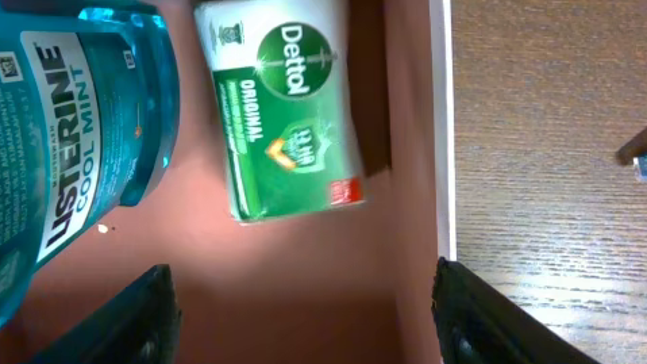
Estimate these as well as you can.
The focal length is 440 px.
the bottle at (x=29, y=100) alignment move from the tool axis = left 6 centimetres; up 4 centimetres
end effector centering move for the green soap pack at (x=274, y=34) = left 1 centimetre; up 3 centimetres
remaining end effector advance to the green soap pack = 8 centimetres
